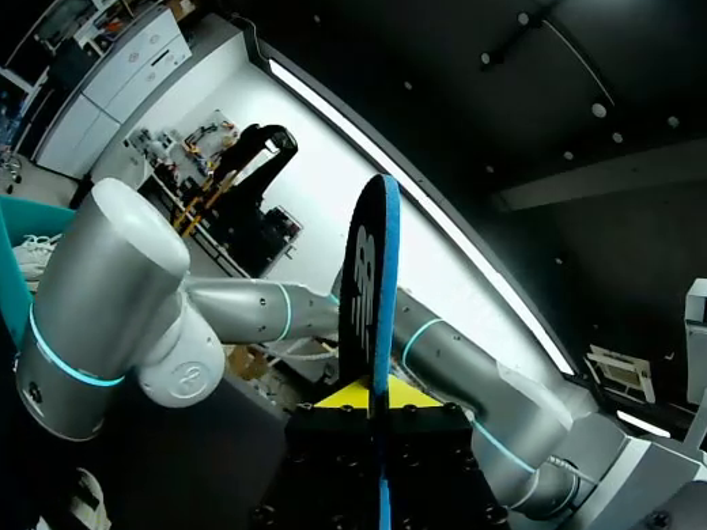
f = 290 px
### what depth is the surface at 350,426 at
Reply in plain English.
That's 7 centimetres.

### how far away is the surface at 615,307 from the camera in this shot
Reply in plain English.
247 centimetres or so.

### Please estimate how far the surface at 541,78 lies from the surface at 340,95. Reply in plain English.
approx 206 centimetres

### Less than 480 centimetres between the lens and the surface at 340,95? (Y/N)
Y

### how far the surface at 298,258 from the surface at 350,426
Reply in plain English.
I'd say 305 centimetres.

